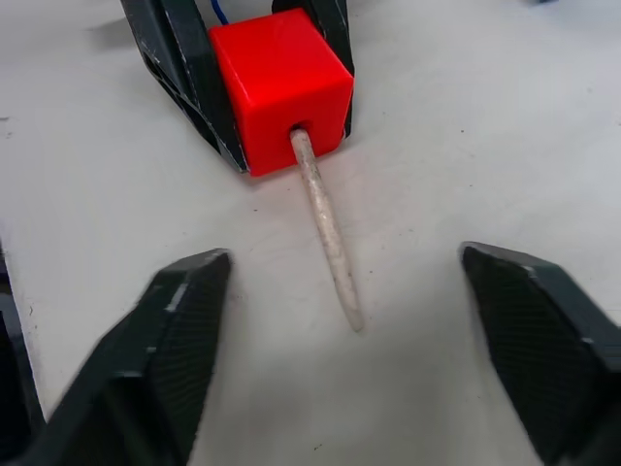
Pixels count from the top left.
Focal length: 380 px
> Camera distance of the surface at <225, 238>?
10.9 centimetres.
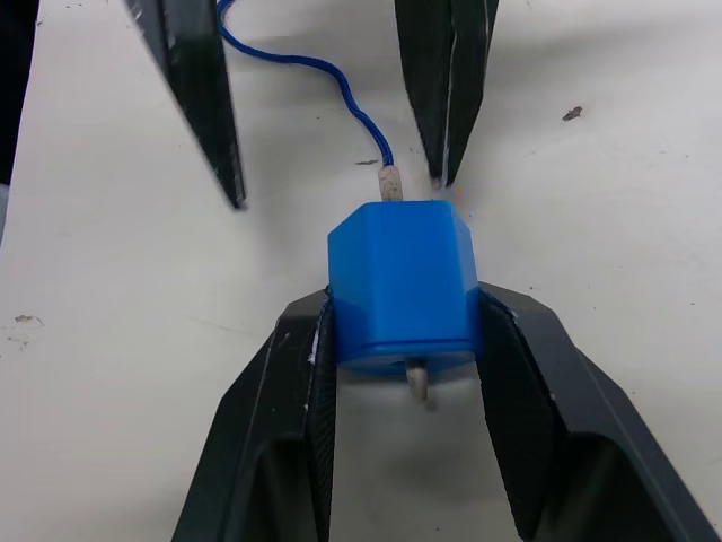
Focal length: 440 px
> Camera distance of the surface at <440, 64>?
9.1 centimetres.
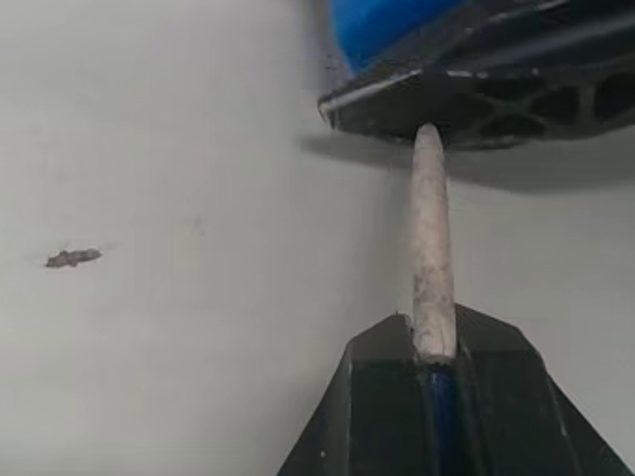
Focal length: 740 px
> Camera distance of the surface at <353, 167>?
12.3 centimetres.
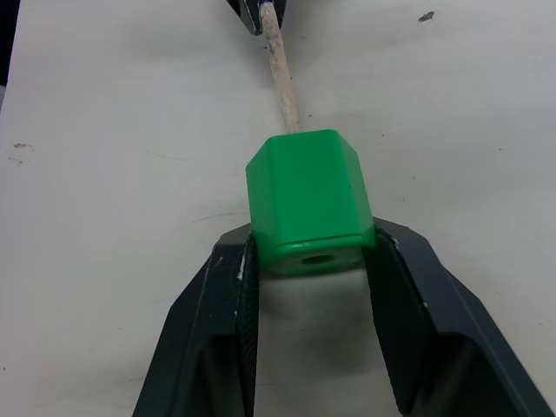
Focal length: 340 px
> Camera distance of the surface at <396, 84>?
12.2 centimetres.
